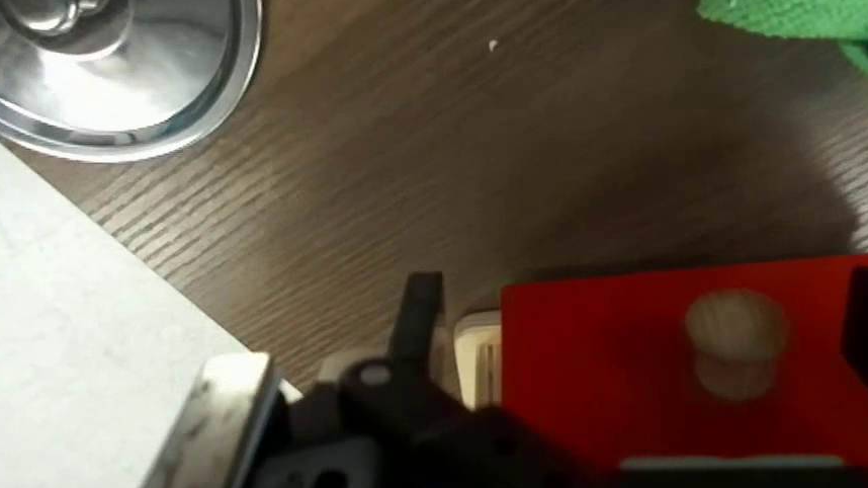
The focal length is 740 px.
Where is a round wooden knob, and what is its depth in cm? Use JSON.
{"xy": [735, 336], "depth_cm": 16.2}
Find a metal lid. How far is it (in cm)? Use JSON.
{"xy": [69, 3], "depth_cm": 18.7}
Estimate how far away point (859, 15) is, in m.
0.170
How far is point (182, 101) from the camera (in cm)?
20.3
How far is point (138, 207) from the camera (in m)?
0.225
